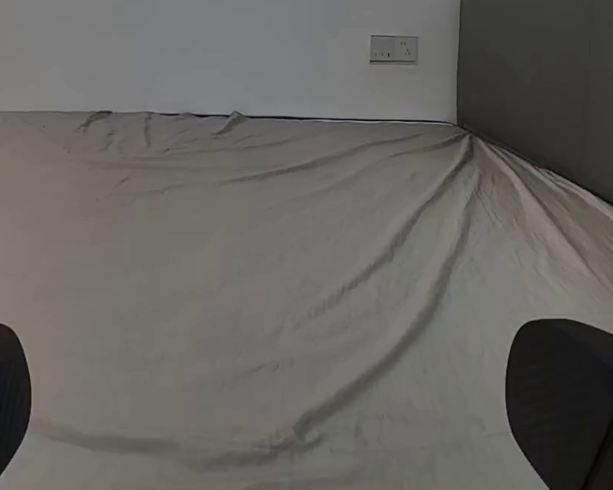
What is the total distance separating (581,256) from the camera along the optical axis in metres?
0.57

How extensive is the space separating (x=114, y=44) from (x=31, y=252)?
105.5 cm

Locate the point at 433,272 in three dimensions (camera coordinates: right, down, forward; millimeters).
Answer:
(167, 41, 559)

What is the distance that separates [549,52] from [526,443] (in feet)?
3.32

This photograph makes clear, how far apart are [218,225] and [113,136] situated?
64.2 centimetres

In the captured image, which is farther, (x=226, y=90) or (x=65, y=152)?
(x=226, y=90)

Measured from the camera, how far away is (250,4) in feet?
4.04

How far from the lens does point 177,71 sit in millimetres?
1323

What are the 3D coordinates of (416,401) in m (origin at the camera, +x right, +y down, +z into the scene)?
(0.098, 0.144, 0.366)

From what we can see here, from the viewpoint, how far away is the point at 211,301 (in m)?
0.49

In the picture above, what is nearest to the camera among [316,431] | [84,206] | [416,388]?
[316,431]

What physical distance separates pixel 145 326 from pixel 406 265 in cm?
33.9

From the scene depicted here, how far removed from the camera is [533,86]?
3.010 feet

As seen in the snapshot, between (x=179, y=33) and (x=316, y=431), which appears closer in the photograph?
(x=316, y=431)

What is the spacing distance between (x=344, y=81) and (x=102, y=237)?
1.06m

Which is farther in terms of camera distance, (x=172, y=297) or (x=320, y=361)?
(x=172, y=297)

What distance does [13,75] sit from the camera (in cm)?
127.2

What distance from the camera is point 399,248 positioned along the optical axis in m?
0.62

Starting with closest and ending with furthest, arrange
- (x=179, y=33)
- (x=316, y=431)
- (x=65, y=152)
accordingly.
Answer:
1. (x=316, y=431)
2. (x=65, y=152)
3. (x=179, y=33)

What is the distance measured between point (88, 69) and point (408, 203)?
1226mm

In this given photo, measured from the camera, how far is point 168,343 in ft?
1.38

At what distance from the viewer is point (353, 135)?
1.20m

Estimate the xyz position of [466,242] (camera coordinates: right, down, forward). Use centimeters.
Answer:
(24.3, 0.5, 62.8)
